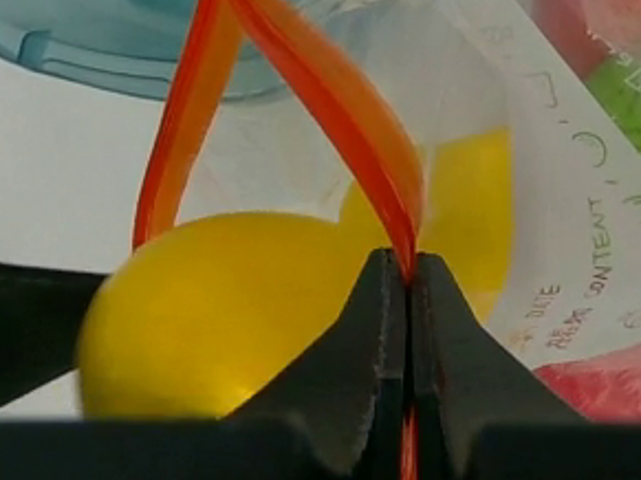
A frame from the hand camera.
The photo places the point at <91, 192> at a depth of 20 inches.
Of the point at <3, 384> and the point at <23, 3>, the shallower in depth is the point at <3, 384>.
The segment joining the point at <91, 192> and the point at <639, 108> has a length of 13 inches.
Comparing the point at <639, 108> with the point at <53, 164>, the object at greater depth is the point at <53, 164>.
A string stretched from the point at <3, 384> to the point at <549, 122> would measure 6 inches.
